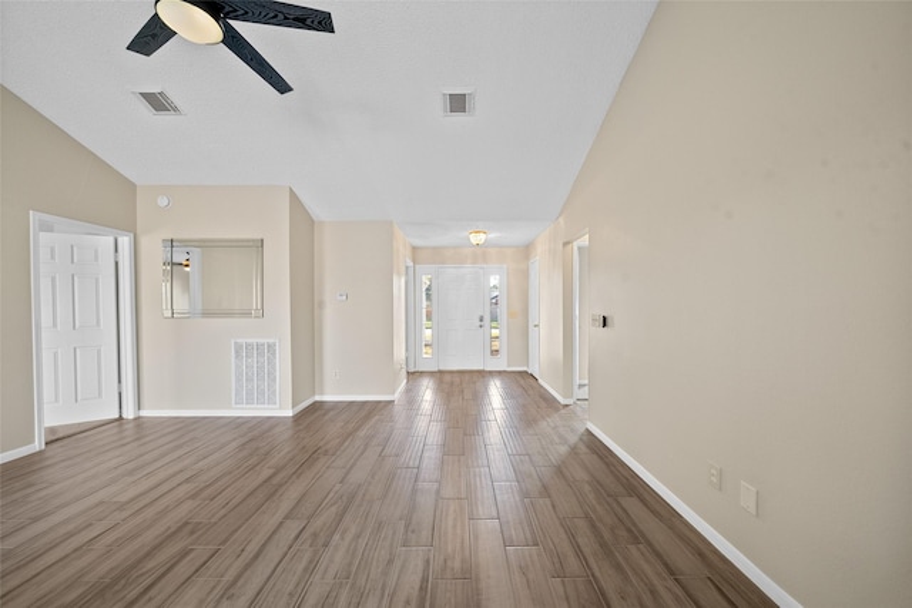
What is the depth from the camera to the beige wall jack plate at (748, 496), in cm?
187.3
